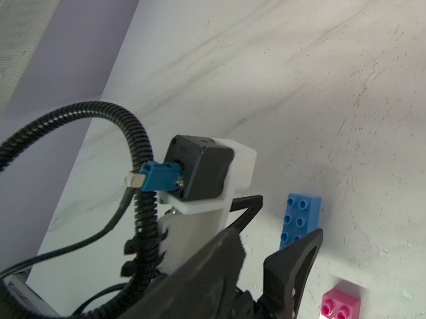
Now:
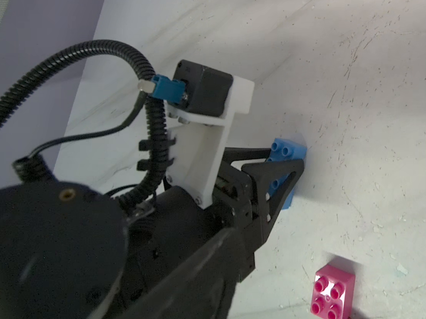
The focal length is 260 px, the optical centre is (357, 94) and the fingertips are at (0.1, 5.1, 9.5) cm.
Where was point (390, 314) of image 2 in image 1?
out of view
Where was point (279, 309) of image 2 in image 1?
out of view
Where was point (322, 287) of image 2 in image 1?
[328, 310]
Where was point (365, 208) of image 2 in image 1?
[371, 232]
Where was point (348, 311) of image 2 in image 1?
out of view
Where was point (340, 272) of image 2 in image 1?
[346, 296]
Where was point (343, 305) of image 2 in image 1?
out of view
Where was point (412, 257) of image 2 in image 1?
[416, 283]
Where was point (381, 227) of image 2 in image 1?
[386, 252]
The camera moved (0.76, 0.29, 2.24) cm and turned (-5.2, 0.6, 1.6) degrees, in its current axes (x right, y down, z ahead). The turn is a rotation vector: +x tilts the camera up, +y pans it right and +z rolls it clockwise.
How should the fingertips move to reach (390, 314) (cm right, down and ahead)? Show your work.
Match in image 1: out of view, so can't triangulate
Depth: about 22.5 cm
Right of the camera: about 2.8 cm
Down from the camera: about 17.8 cm
Offset = (right, down, depth) - fingertips = (2.8, 17.8, 22.5) - (0.1, 5.1, 9.5) = (2.7, 12.7, 13.0) cm
Between the fingers? no
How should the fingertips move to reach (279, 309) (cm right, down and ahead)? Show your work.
Match in image 1: out of view, so can't triangulate
Depth: about 26.7 cm
Right of the camera: about -8.1 cm
Down from the camera: about 20.6 cm
Offset = (right, down, depth) - fingertips = (-8.1, 20.6, 26.7) - (0.1, 5.1, 9.5) = (-8.2, 15.5, 17.2) cm
Between the fingers? no
